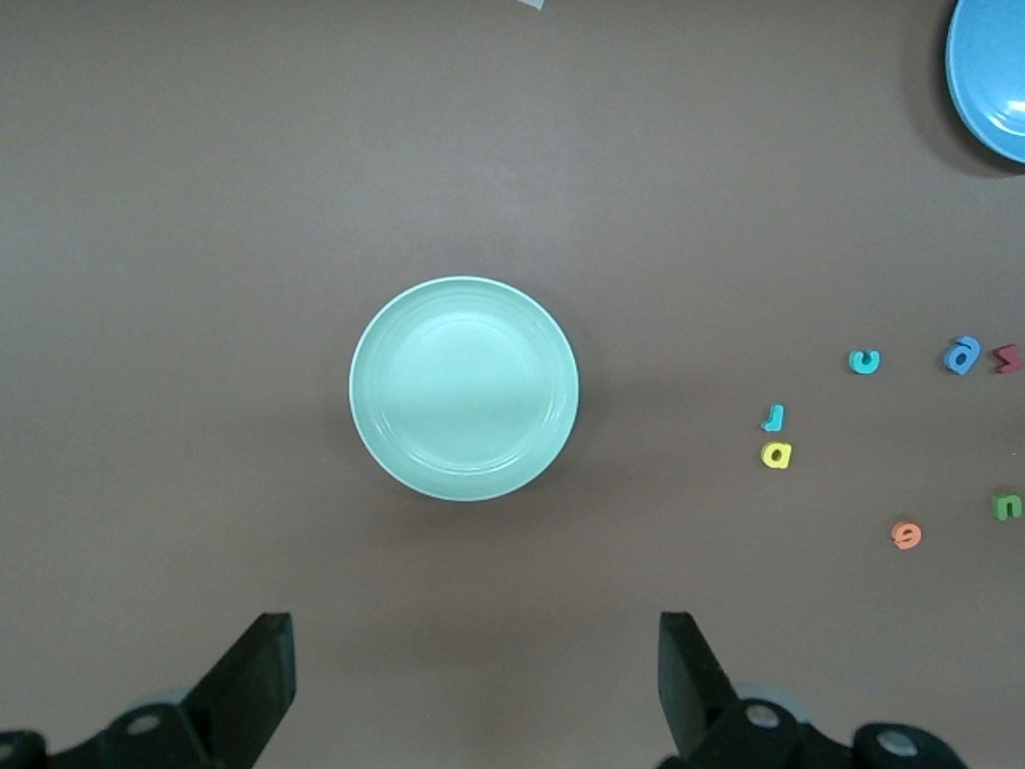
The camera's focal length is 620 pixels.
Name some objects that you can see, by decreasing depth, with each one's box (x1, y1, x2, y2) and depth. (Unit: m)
- orange letter: [890, 522, 922, 550]; 0.599 m
- yellow letter: [761, 442, 793, 469]; 0.584 m
- blue letter: [761, 404, 785, 433]; 0.575 m
- blue letter: [943, 336, 980, 375]; 0.571 m
- blue letter: [849, 349, 881, 375]; 0.570 m
- mint green plate: [349, 277, 578, 501]; 0.557 m

